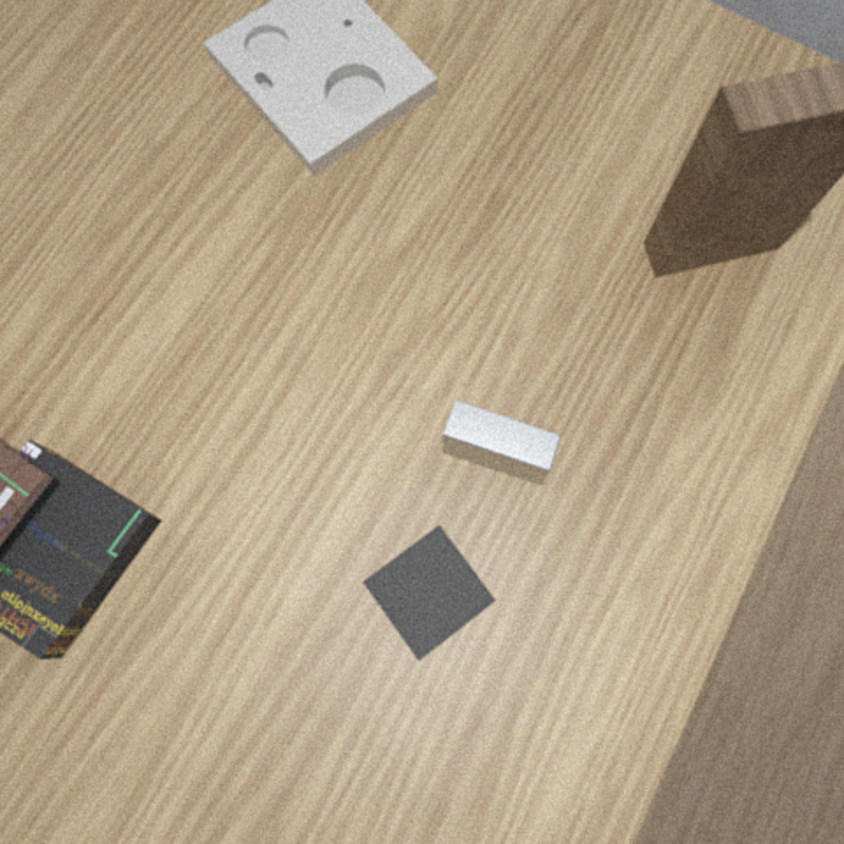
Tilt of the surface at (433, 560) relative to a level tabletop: 0°
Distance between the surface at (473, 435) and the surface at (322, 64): 0.31 m
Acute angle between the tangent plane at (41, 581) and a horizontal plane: 0°
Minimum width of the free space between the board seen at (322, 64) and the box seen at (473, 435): 0.21 m
